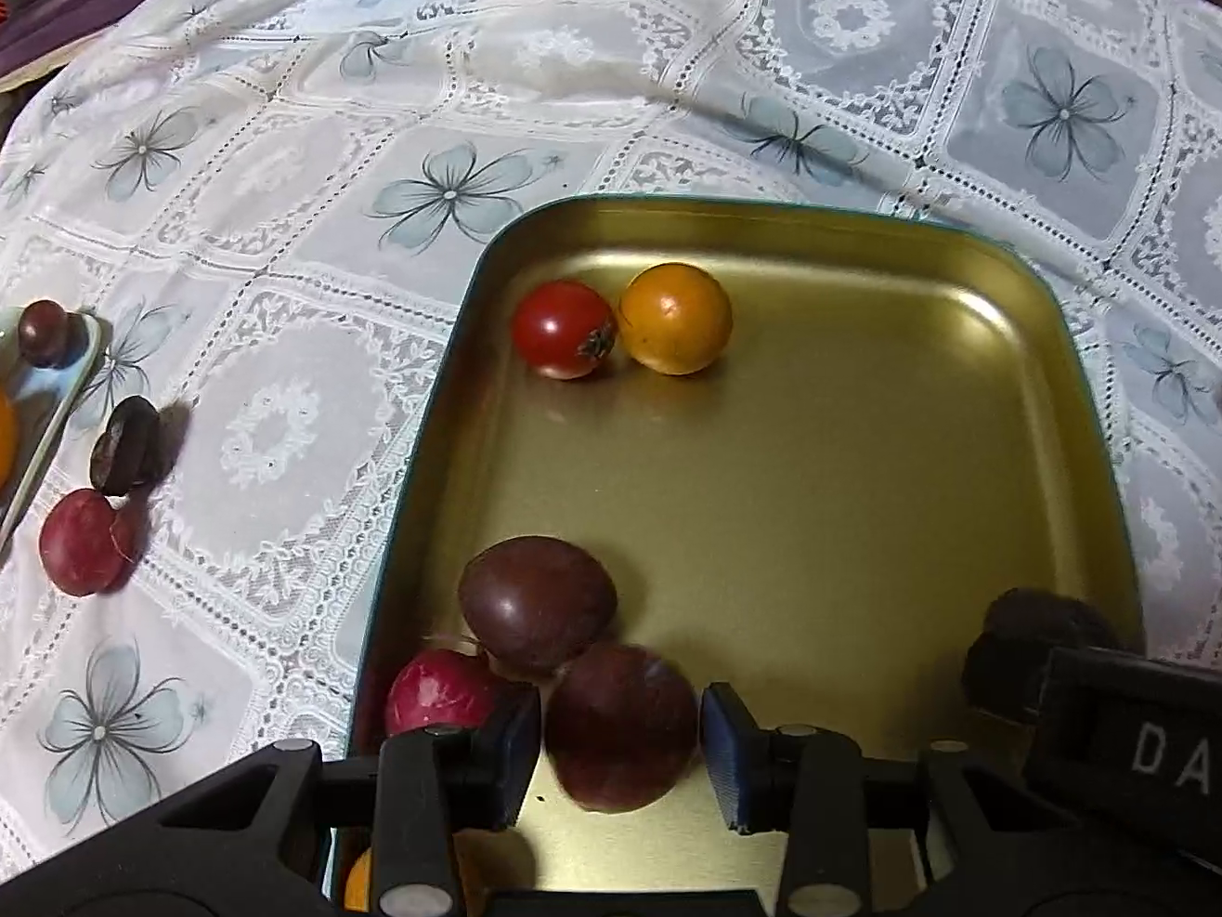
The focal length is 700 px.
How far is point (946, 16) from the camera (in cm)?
26.7
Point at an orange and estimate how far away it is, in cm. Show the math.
Position in the image: (670, 310)
Endpoints: (618, 329), (730, 308)
Span in pixels = √((730 - 618)² + (329 - 308)²) = 114 px
Actual span ≈ 3.7 cm
Depth = focal length · actual span / span in pixels = 700 · 3.7 / 114 = 22.7 cm
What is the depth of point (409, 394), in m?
0.239
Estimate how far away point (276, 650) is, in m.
0.206
